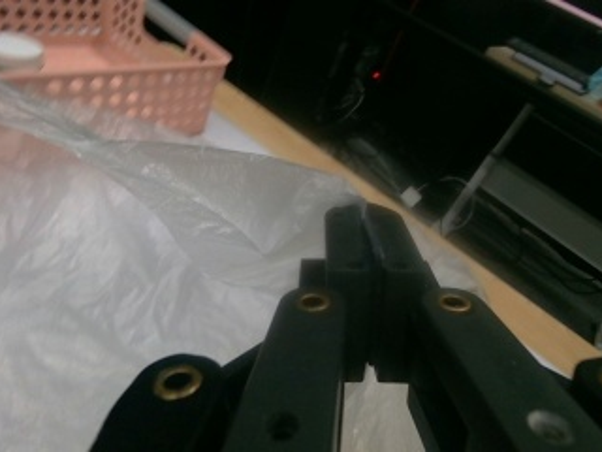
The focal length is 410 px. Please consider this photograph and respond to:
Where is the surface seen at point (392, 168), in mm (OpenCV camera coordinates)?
(443, -277, 1953)

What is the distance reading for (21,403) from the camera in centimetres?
21.0

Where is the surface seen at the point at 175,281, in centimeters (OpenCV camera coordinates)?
(-8.5, 3.8, 28.6)

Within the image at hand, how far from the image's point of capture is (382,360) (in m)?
0.080

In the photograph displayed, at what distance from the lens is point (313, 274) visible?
8.6 cm

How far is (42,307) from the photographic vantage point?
25.0 centimetres

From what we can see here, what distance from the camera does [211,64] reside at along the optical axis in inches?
14.91

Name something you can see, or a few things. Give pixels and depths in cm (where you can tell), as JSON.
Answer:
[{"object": "pink perforated basket", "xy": [145, 64]}, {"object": "small white-lidded jar", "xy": [12, 49], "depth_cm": 33.9}, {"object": "clear plastic bag", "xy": [117, 283]}]

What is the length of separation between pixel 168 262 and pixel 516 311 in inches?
13.43

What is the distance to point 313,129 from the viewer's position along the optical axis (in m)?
1.818

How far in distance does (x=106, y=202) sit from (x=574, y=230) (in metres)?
1.589

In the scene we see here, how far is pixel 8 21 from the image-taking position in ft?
1.403

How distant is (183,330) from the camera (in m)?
0.263

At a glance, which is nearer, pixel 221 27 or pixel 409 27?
pixel 409 27

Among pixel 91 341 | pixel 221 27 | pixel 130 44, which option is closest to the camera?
pixel 91 341

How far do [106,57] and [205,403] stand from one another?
53.4 centimetres

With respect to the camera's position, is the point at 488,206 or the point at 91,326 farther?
the point at 488,206

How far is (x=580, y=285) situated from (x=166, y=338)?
6.537 feet
